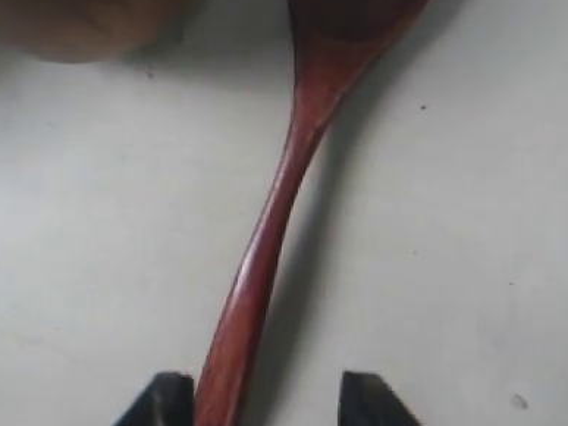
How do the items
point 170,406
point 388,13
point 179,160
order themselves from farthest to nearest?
point 179,160 → point 388,13 → point 170,406

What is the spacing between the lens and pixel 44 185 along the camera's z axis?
0.727 feet

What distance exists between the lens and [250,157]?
209mm

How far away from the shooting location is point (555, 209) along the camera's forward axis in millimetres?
193

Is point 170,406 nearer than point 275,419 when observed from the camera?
Yes

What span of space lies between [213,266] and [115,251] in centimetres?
3.1

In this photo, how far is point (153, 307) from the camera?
21.5 cm

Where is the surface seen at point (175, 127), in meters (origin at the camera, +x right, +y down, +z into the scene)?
(-0.032, -0.025, 0.214)

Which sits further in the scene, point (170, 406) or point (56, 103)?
point (56, 103)

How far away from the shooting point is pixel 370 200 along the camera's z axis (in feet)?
0.665

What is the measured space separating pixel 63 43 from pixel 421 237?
10.5 centimetres

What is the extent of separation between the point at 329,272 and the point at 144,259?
0.183ft

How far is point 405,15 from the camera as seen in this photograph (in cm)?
19.2

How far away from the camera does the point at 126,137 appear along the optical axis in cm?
21.6

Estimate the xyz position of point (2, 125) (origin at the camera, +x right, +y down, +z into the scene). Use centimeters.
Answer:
(-8.7, -2.7, 22.4)

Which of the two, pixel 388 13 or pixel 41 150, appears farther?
pixel 41 150

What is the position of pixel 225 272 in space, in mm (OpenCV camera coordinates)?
(-17, 17, 211)

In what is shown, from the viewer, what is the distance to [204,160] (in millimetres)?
212

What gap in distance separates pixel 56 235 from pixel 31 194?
0.015 metres

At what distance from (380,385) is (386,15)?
0.374 feet

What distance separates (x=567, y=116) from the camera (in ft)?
0.632

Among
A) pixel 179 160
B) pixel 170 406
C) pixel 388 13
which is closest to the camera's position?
pixel 170 406

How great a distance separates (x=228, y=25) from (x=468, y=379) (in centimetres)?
12.0
